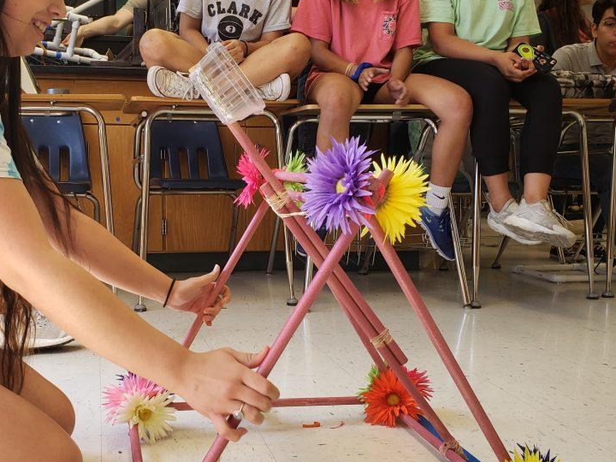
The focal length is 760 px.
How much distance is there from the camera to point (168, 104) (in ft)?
8.32

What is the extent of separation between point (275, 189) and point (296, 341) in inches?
46.5

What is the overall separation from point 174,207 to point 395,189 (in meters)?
2.44

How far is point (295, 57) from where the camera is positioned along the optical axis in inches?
105

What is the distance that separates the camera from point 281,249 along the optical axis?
3.69 metres

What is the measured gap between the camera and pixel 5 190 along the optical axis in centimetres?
81

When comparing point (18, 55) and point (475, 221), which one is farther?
point (475, 221)

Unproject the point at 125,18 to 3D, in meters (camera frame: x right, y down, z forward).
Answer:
(-0.98, -1.14, 4.04)

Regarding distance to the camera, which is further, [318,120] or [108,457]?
[318,120]

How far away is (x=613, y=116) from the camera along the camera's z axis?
3336 mm

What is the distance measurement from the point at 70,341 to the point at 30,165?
3.58 ft

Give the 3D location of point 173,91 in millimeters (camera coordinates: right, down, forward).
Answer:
(-457, -470, 2568)

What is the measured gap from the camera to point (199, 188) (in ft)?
9.00

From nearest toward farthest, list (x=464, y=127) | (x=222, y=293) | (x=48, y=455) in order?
(x=48, y=455), (x=222, y=293), (x=464, y=127)

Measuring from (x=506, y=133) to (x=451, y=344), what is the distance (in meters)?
0.84

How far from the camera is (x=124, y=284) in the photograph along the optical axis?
1.19 m

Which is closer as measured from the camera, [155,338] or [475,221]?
[155,338]

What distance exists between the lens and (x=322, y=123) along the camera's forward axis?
260 cm

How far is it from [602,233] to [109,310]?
331 cm

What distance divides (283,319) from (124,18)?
231 centimetres

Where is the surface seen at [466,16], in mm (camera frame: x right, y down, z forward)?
(579, -789, 2925)

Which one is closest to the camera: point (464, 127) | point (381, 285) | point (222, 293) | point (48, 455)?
point (48, 455)

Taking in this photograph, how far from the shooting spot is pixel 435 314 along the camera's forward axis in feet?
8.62
